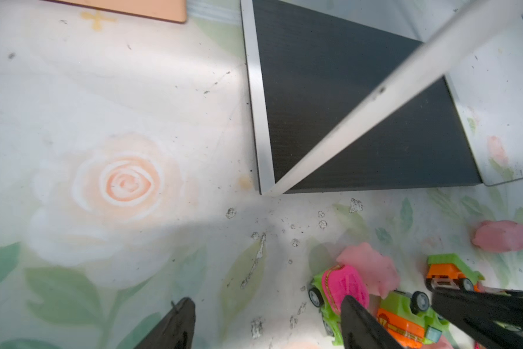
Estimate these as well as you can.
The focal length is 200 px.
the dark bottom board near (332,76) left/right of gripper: right
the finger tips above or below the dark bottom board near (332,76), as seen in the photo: below
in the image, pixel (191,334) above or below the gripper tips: below
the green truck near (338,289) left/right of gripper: right
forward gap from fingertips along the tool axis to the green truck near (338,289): 0.028 metres
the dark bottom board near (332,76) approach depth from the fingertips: 0.167 metres
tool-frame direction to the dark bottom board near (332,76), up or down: up
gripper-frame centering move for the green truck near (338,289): right: 0.049 metres; down: 0.030 metres
